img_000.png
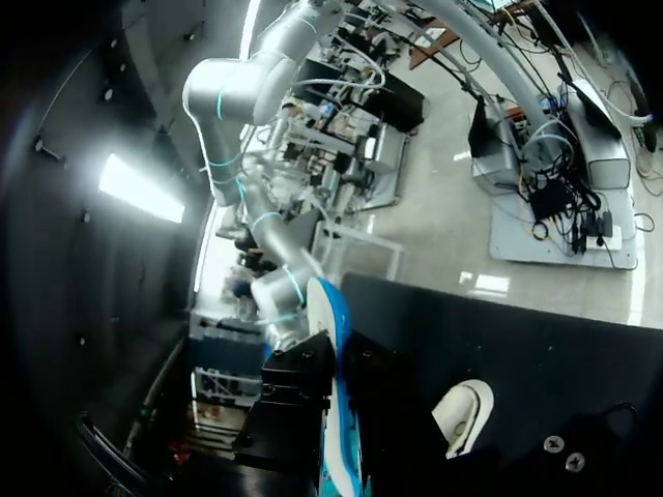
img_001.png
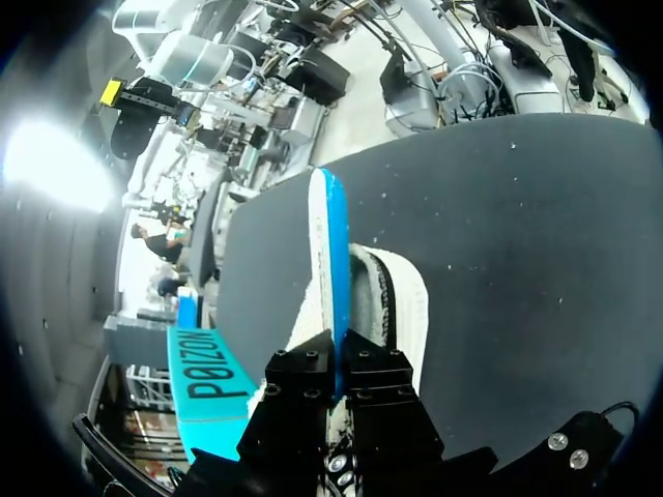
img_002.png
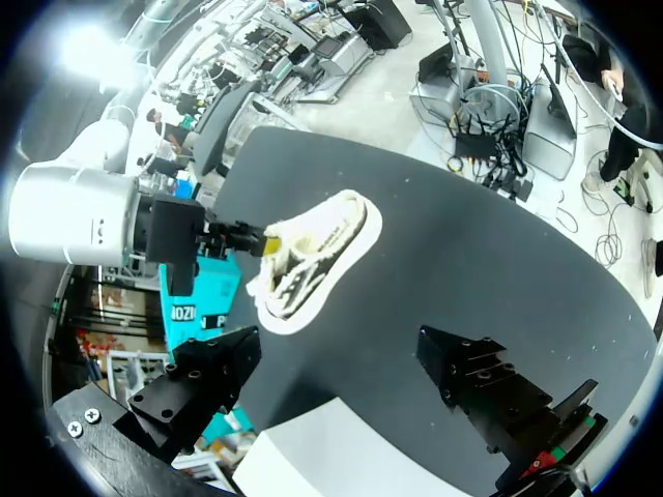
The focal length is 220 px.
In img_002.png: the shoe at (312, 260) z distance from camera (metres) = 0.245
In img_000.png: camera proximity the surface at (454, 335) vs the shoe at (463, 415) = shoe at (463, 415)
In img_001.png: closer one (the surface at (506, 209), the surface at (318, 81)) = surface at (506, 209)
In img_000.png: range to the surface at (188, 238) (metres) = 4.101
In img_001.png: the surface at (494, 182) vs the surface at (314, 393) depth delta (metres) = 0.052
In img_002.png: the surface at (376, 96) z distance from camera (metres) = 1.285
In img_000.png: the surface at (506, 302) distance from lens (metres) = 0.776
